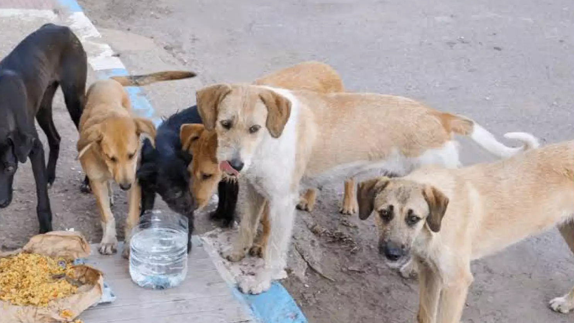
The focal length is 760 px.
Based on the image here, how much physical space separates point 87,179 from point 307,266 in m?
1.93

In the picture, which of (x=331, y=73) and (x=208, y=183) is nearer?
(x=208, y=183)

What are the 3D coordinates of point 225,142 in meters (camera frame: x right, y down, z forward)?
(-0.39, -0.12, 4.89)

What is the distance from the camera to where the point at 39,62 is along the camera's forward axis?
5885mm

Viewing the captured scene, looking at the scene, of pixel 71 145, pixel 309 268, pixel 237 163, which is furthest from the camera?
pixel 71 145

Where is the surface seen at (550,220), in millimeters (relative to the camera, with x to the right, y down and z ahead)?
(1679, 375, 4934)

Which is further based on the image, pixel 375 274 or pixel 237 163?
pixel 375 274

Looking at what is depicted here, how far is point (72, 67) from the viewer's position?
20.7 feet

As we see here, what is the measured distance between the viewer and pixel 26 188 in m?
6.17

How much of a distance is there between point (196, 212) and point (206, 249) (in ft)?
1.69

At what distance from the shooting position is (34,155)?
211 inches

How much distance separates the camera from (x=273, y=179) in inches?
203

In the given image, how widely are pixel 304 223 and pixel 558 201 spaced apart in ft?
7.38

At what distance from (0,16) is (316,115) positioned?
243 inches

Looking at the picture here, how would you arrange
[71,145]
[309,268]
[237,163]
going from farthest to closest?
1. [71,145]
2. [309,268]
3. [237,163]

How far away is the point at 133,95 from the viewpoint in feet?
25.9

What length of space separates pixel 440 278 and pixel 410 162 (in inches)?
41.5

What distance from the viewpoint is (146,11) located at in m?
11.4

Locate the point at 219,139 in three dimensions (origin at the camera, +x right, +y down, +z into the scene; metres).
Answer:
(-0.43, -0.14, 4.93)

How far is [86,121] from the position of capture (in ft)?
18.1

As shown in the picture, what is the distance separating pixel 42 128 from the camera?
6.58 meters

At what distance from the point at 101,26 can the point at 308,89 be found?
17.5ft
